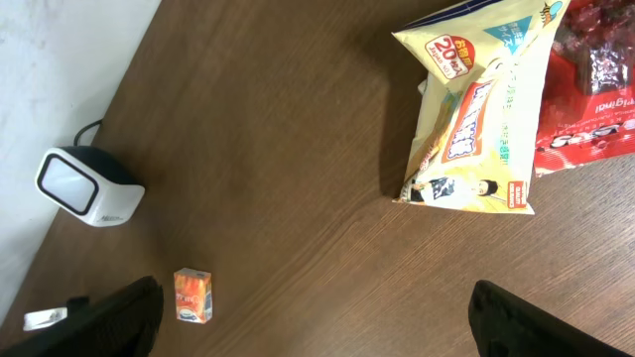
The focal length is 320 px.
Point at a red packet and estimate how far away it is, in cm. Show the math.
Position in the image: (192, 281)
Endpoints: (192, 269), (194, 321)
Size in the image = √((194 − 192)² + (321 − 269)²) = 52 px
Actual size ≈ 8.2 cm
Depth = focal length × actual size / size in the image = 320 × 8.2 / 52 = 50.5 cm
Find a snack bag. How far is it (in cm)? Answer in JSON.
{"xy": [479, 44], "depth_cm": 24.1}
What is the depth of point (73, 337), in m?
0.06
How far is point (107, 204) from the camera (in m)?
0.48
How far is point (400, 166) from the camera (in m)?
0.37
